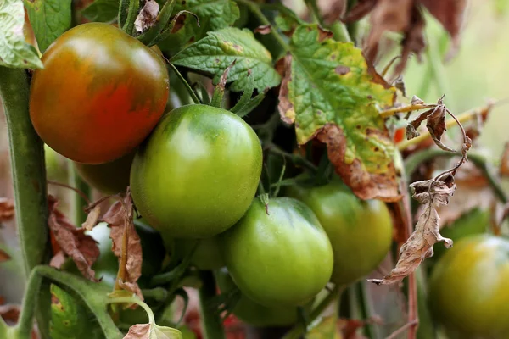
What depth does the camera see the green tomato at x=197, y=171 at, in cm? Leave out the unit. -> 42.0
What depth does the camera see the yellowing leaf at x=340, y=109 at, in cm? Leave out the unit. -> 48.7
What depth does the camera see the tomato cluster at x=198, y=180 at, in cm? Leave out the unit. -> 42.1
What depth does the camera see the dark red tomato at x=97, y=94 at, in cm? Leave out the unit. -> 40.8
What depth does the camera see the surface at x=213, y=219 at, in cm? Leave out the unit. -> 42.9
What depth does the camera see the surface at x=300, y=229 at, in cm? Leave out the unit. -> 45.9
